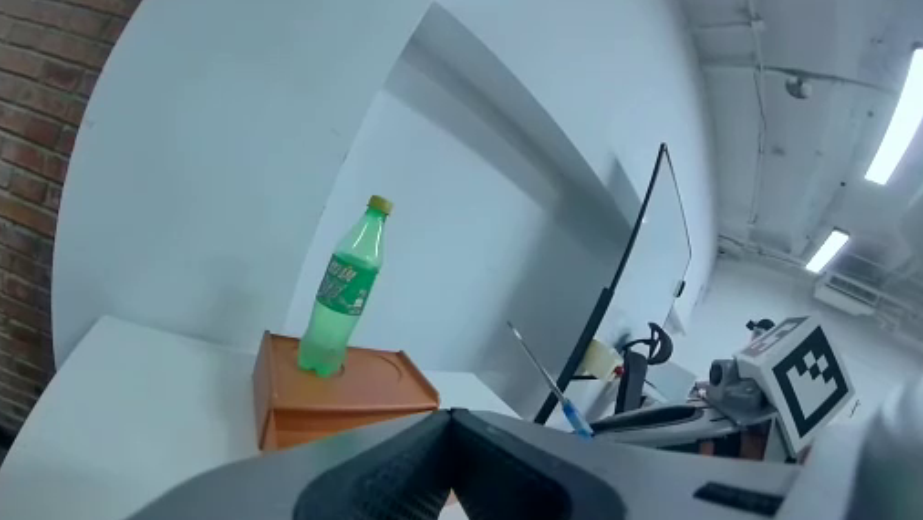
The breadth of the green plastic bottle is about 5.8 cm.
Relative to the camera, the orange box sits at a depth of 26.3 cm.
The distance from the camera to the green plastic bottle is 30.7 cm.
